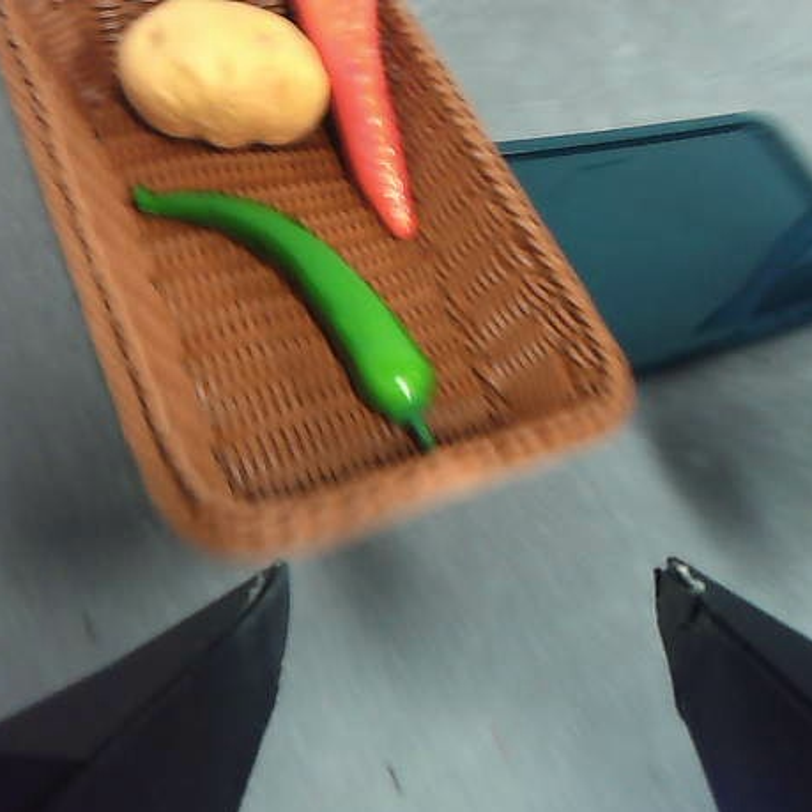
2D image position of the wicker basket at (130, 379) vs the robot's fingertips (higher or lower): higher
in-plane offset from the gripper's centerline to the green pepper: left 6.6 cm; up 0.0 cm
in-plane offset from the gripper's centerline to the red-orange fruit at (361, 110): left 5.7 cm; up 7.8 cm
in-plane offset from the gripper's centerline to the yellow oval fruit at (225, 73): left 11.3 cm; up 9.2 cm
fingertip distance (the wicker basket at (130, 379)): 19.9 cm
